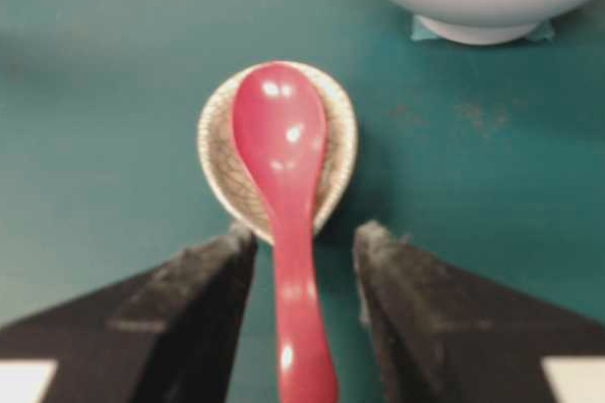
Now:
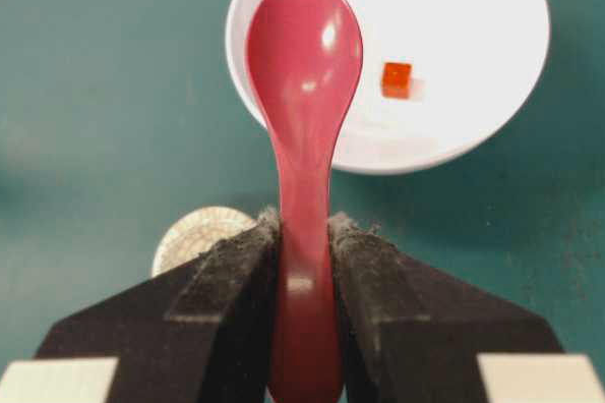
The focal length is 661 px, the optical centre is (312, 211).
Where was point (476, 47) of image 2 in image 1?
out of view
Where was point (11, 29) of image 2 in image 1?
out of view
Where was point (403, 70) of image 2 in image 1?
out of view
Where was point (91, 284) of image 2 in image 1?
[129, 153]
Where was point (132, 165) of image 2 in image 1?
[195, 49]
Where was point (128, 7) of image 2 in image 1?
out of view
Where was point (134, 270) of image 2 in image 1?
[182, 142]
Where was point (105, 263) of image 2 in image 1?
[149, 134]
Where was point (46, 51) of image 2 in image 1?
out of view
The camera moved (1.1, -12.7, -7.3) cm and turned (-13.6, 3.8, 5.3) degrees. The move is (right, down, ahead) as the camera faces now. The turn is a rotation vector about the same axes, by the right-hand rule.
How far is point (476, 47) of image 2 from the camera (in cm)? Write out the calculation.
In image 1: out of view, so can't triangulate
Estimated depth ~ 35.8 cm
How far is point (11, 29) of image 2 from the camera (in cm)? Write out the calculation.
In image 1: out of view, so can't triangulate
Estimated depth ~ 42.4 cm
